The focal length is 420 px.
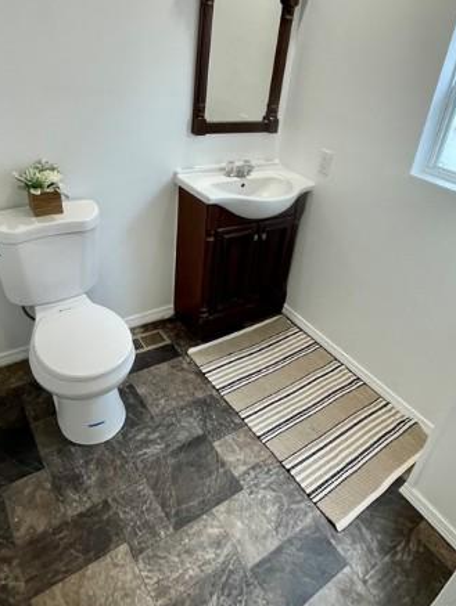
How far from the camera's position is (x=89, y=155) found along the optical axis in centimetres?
183

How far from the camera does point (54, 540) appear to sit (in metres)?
1.53

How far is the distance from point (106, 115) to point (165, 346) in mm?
1206

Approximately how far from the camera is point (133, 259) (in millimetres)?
2240

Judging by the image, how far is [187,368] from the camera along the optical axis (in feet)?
7.31

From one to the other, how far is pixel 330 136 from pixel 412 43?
0.56 metres

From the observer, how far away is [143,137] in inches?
75.1

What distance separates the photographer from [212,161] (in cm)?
217

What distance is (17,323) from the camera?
82.0 inches

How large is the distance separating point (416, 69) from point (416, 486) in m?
1.68

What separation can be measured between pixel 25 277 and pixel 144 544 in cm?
109

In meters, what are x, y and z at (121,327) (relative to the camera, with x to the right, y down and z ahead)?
(-0.42, 0.08, 1.75)

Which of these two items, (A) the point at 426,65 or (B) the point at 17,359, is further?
(B) the point at 17,359

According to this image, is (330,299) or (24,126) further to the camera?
(330,299)

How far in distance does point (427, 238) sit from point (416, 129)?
0.47m

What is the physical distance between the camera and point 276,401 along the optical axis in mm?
2085

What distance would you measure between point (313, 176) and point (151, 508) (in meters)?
1.71

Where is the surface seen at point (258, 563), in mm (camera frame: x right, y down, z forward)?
(112, 864, 1499)

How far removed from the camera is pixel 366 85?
5.83 ft

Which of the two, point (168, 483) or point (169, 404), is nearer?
point (168, 483)

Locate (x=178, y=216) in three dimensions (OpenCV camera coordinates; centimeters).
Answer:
(-26, -48, 223)
